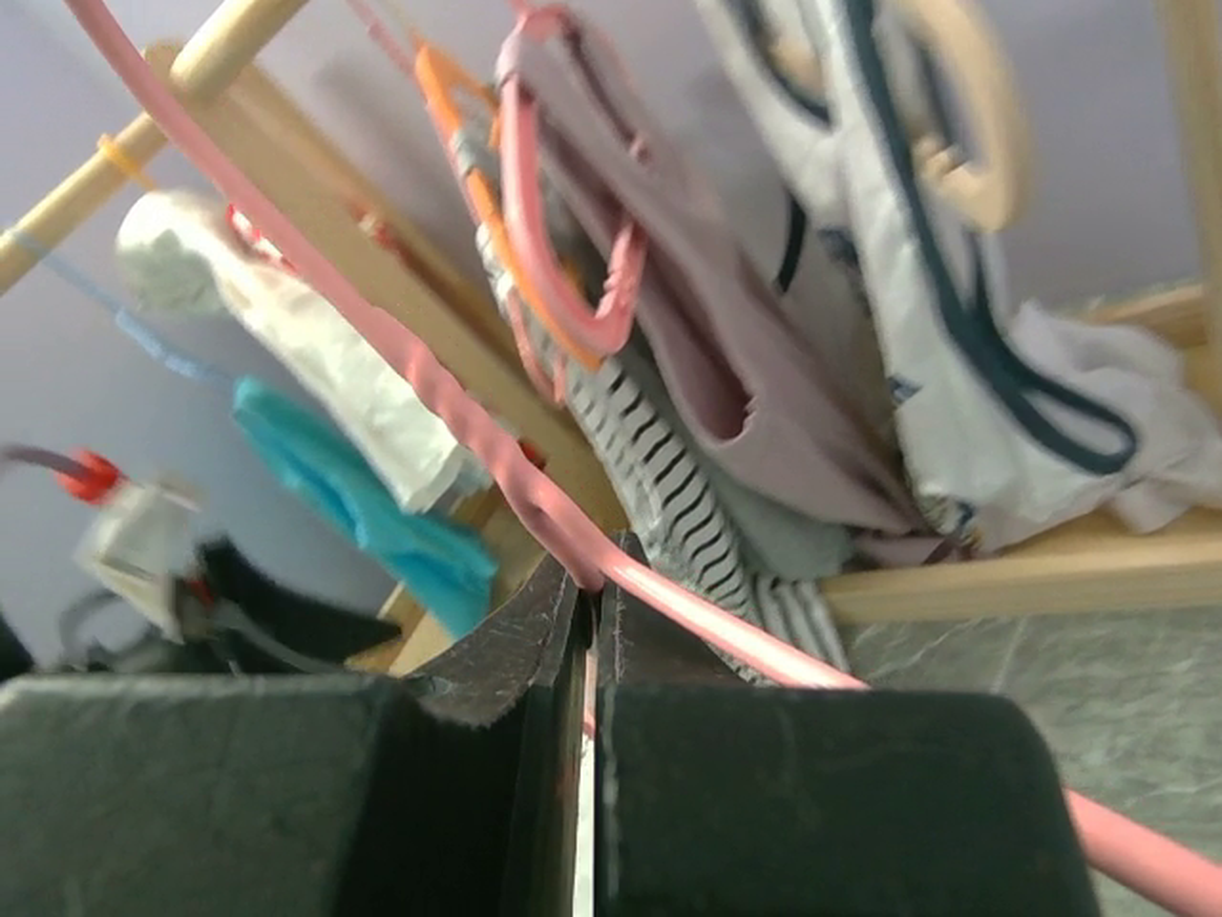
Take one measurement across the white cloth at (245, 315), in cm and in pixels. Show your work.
Physical size ~ 35.0 cm
Endpoints: (131, 210), (445, 501)
Apparent size = sqrt((445 - 131)**2 + (501 - 210)**2) = 428 px
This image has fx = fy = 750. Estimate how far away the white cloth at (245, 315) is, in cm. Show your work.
Distance = focal length * physical size / apparent size = 750 * 35.0 / 428 = 61.3 cm
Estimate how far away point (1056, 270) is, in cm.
65.7
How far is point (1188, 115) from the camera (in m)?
0.343
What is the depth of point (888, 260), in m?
0.349
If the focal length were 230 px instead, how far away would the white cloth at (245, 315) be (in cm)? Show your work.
Distance = focal length * physical size / apparent size = 230 * 35.0 / 428 = 18.8 cm
